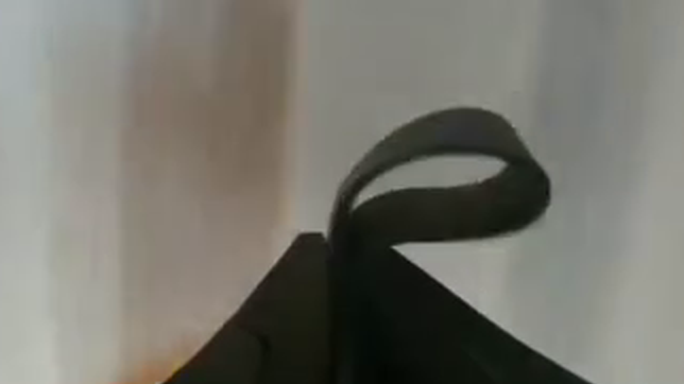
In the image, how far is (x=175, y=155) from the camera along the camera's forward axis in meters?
0.121

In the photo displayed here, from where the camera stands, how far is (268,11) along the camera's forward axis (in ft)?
0.372

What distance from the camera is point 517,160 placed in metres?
0.125

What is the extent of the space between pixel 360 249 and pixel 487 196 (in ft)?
0.121

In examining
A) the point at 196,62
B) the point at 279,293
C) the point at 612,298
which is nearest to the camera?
the point at 279,293

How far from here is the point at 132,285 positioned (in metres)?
0.129

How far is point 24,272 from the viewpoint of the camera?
12.6 centimetres

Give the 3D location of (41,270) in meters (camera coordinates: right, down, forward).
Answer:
(-0.057, 0.015, 0.126)

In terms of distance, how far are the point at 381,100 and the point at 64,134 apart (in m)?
0.056

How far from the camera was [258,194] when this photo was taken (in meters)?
0.124

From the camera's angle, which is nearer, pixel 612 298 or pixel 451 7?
pixel 451 7

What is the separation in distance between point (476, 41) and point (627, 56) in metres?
0.026

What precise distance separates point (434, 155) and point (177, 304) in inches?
2.19

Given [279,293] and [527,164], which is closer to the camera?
[279,293]

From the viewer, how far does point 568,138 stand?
0.125 meters

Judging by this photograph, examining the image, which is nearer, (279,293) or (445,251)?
(279,293)

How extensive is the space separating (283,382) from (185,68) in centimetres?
6.9

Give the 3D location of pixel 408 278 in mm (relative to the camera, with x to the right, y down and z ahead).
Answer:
(8, 11, 89)

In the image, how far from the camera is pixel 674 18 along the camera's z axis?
0.119 meters

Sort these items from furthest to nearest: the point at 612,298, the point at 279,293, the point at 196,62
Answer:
the point at 612,298 → the point at 196,62 → the point at 279,293

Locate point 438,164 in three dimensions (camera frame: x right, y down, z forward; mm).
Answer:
(17, -5, 124)

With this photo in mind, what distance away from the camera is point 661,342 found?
14.1 centimetres

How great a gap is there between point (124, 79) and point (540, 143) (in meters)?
0.074
